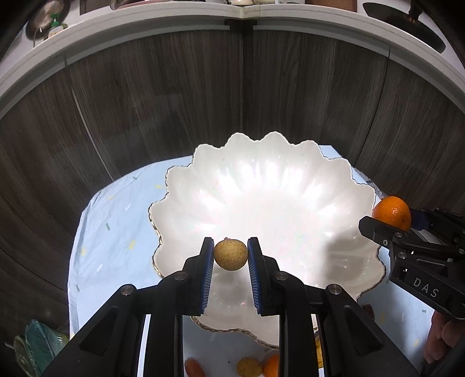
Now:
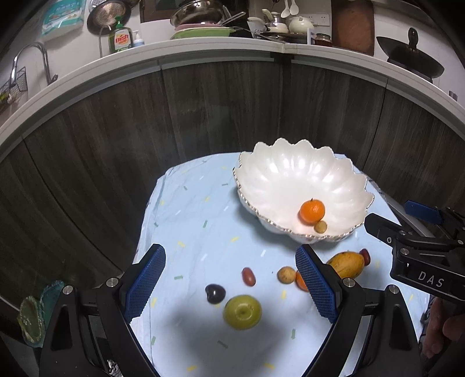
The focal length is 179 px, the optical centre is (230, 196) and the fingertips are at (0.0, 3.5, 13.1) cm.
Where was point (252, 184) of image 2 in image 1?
[190, 217]
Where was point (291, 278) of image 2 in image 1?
[256, 372]
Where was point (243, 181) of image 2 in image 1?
[172, 218]
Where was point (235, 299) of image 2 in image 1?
out of view
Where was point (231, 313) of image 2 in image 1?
out of view
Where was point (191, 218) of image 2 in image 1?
[114, 277]
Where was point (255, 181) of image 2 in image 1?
[197, 210]
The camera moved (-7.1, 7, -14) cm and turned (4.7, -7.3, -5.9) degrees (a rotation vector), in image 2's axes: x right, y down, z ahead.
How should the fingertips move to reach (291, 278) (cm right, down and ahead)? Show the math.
In image 1: (256, 372)
Lens distortion: too large to triangulate
Depth ≈ 22.9 cm
Right of the camera ≈ 8.9 cm
Down from the camera ≈ 11.9 cm
Offset = (right, down, depth) − fingertips = (8.9, 11.9, 22.9) − (0.0, 3.5, 13.1) = (8.9, 8.4, 9.8) cm
Would closing now pinch that exact spot? no
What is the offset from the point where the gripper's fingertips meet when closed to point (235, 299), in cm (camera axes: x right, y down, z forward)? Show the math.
In image 1: out of view, so can't triangulate
Depth ≈ 19.2 cm
Right of the camera ≈ 0.7 cm
Down from the camera ≈ 12.6 cm
Offset = (right, down, depth) − fingertips = (0.7, 12.6, 19.2) − (0.0, 3.5, 13.1) = (0.7, 9.1, 6.1) cm
Would closing now pinch that exact spot? no
